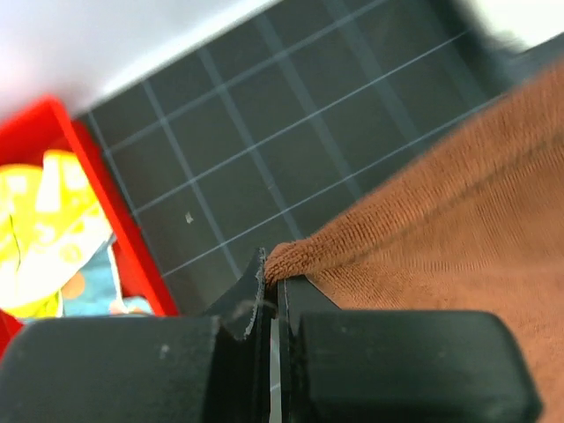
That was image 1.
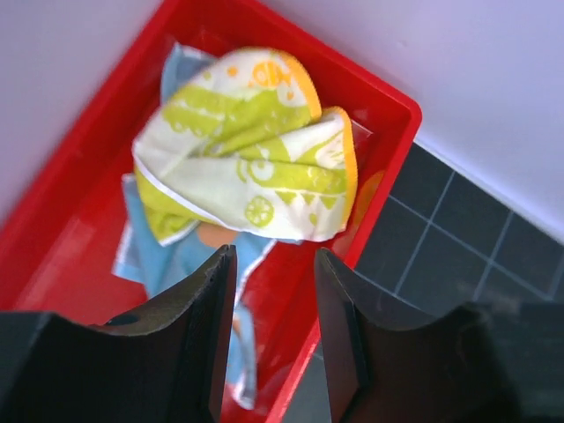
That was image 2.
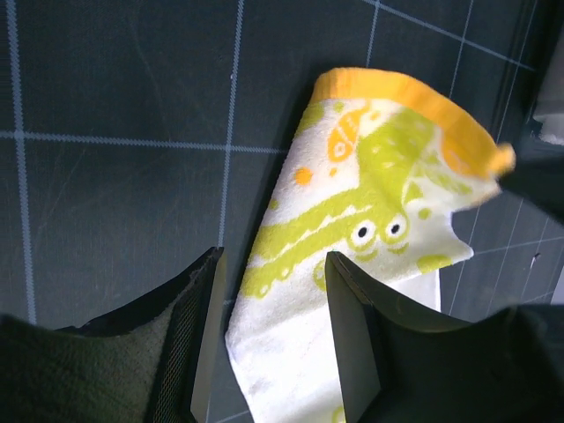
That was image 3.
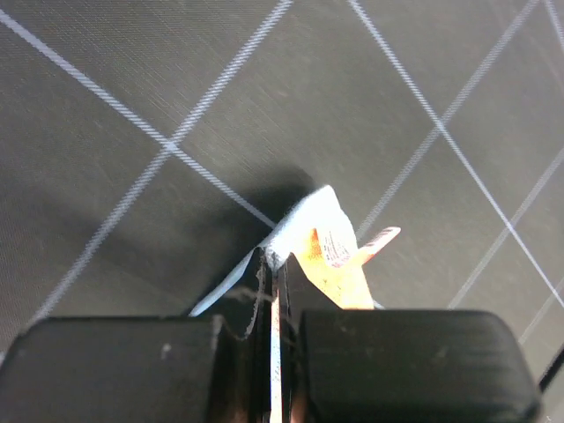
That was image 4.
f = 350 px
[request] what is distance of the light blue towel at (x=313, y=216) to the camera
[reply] About 149 mm from the camera.
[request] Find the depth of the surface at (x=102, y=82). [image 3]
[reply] Close to 170 mm.
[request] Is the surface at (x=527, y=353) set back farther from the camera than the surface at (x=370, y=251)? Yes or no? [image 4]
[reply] Yes.
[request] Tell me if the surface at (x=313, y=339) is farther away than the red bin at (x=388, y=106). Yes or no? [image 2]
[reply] No.
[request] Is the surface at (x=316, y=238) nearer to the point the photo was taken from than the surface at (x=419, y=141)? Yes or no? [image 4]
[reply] Yes.
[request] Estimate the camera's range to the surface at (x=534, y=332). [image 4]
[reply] 307 mm.
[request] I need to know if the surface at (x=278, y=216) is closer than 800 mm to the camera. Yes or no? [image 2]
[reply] Yes.
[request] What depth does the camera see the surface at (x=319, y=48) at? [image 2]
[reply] Roughly 372 mm from the viewpoint.
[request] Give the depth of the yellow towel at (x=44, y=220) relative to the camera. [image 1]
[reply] Somewhere near 499 mm.
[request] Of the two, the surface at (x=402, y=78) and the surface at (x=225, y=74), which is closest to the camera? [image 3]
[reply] The surface at (x=225, y=74), by the look of it.
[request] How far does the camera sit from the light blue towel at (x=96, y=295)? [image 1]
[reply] Depth: 502 mm.
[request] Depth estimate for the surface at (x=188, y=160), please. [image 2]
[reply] Estimated at 352 mm.
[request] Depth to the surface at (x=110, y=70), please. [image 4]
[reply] 127 mm.
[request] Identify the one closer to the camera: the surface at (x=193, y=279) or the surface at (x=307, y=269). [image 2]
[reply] The surface at (x=193, y=279) is closer to the camera.
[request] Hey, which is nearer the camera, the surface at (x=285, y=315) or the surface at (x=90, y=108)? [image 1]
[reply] Looks like the surface at (x=285, y=315).
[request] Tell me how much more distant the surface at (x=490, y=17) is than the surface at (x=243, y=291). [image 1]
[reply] 333 mm, approximately.
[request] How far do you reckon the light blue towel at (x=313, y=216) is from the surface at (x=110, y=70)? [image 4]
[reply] Straight line: 97 mm.
